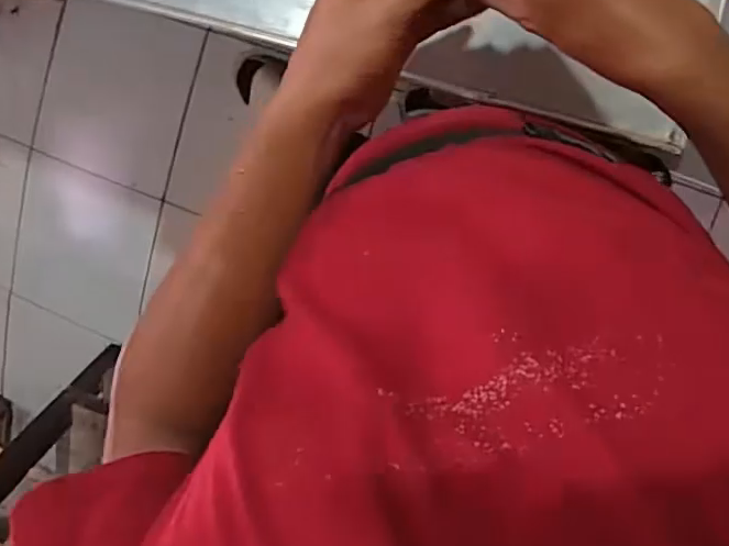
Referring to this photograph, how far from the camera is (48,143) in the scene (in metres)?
1.474

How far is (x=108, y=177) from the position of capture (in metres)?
1.483

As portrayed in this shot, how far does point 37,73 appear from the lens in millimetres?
1419

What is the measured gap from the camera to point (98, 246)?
1.538 metres

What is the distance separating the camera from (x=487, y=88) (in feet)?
1.677

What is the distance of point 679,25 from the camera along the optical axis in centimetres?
29.8

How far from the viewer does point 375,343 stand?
0.278 metres

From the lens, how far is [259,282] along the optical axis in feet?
1.279
